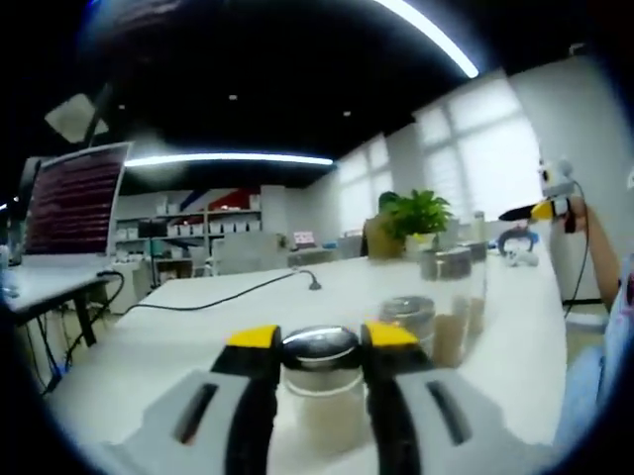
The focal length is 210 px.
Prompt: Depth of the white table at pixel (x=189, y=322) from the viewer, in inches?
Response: It's 13.1 in away.

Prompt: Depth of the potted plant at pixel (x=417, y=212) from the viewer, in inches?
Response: It's 38.1 in away.

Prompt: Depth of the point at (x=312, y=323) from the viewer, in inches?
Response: It's 13.6 in away.

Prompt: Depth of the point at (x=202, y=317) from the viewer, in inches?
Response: It's 14.6 in away.

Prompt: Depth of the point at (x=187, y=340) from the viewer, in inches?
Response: It's 9.9 in away.

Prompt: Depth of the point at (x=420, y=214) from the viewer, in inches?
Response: It's 37.5 in away.

